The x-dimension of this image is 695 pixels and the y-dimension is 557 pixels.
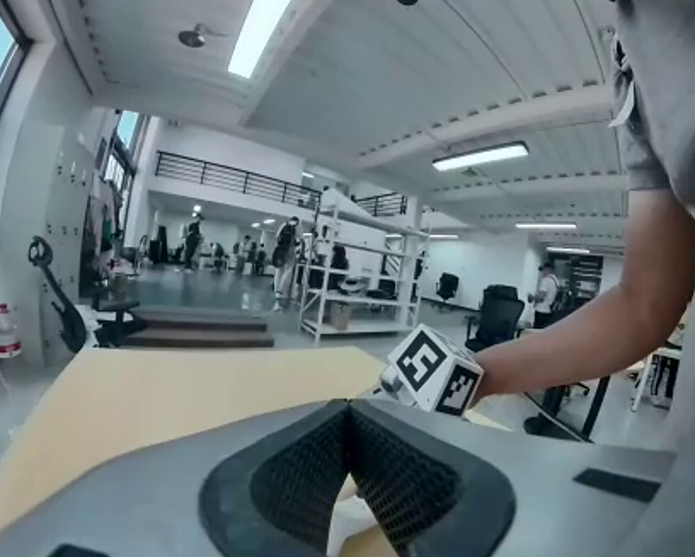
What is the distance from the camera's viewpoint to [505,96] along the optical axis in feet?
6.129

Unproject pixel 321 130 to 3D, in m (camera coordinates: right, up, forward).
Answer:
(-0.349, 1.995, 3.174)

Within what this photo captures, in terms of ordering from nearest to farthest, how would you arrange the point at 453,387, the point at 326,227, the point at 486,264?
the point at 453,387
the point at 326,227
the point at 486,264

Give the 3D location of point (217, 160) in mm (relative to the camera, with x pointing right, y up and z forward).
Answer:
(-2576, 2336, 4522)

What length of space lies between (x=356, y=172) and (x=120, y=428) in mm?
4148

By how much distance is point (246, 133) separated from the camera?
9.730ft

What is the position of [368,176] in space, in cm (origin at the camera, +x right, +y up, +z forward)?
(35.2, 167.5, 404.9)

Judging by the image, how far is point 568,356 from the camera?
0.248 meters

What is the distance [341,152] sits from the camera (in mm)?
3685

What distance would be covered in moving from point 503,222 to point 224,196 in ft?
18.224

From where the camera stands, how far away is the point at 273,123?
308.3 cm

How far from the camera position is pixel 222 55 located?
1.774 metres

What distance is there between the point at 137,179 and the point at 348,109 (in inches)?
192.65

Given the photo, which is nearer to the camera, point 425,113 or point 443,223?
point 425,113

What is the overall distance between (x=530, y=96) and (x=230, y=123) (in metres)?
3.236

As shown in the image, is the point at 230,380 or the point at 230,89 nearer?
the point at 230,380

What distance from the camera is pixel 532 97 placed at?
1763 millimetres

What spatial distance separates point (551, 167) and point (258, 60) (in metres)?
3.660

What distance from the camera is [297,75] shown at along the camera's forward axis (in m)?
2.106

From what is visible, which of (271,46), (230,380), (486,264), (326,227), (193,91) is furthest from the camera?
(486,264)

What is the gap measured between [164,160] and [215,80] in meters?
3.106

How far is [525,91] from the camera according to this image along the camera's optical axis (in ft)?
5.601

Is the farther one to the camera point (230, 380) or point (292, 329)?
point (292, 329)
